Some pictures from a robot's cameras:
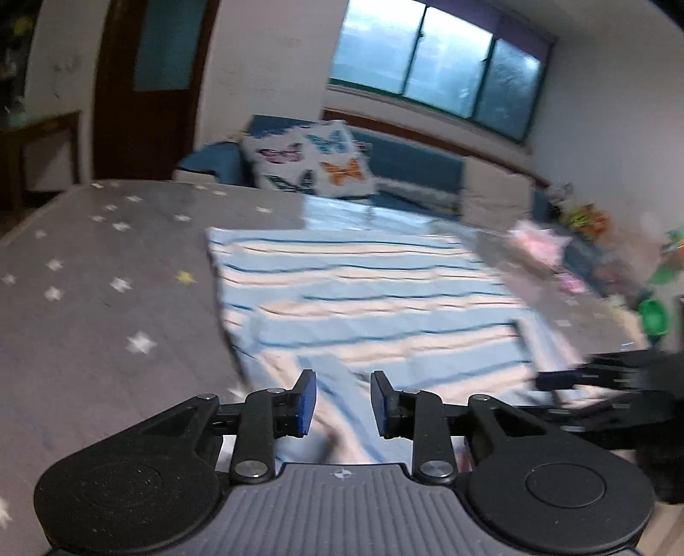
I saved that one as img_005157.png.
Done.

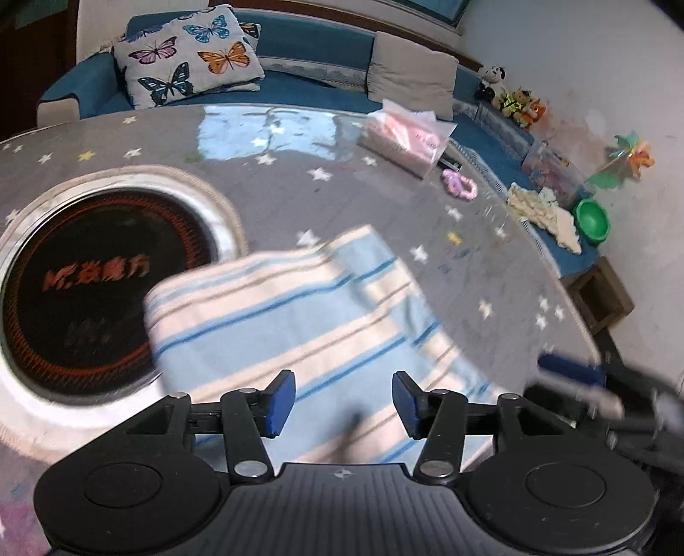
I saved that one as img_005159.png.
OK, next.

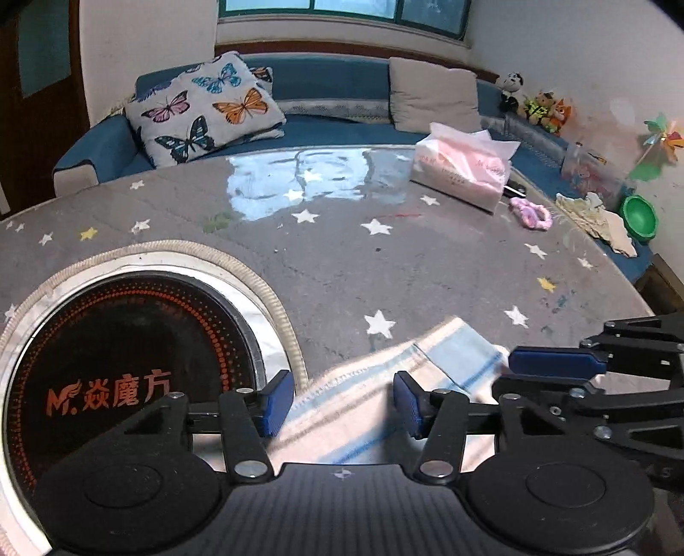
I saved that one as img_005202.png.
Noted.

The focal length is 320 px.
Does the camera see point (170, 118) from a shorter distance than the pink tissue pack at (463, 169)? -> No.
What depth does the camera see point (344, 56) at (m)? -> 1.40 m.
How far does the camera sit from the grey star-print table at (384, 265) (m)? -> 0.28 m.
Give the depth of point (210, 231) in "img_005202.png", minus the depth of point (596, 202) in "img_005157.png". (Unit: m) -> -1.50 m.
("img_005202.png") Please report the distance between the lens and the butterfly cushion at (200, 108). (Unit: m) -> 1.07 m.
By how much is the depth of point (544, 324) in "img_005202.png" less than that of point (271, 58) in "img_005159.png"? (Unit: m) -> 1.08 m.
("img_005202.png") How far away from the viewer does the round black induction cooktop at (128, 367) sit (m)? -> 0.19 m.
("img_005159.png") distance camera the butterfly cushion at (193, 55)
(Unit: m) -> 0.95 m.
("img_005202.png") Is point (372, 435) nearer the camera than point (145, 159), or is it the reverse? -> Point (372, 435).
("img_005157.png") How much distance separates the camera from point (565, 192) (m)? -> 2.04 m.
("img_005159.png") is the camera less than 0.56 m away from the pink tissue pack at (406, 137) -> Yes.
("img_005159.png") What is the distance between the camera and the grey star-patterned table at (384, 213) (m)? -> 0.38 m.
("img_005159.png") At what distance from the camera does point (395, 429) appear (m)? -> 0.21 m.
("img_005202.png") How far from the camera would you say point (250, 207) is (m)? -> 0.32 m.
